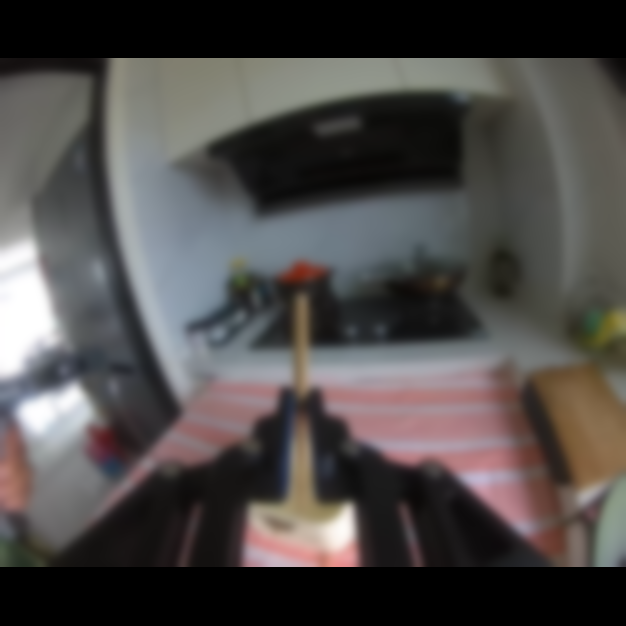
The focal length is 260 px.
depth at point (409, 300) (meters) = 0.828
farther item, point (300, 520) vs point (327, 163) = point (327, 163)
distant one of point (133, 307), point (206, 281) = point (206, 281)
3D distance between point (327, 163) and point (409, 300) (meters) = 0.583
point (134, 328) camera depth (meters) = 0.757
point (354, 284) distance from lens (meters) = 1.191
